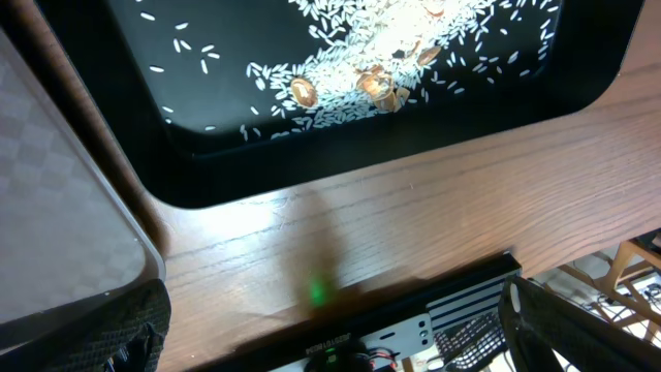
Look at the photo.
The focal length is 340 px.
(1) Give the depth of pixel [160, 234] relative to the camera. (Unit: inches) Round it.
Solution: About 9 inches
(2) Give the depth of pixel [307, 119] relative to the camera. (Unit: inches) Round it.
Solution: About 8 inches
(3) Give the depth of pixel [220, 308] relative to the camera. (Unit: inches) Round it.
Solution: About 11 inches
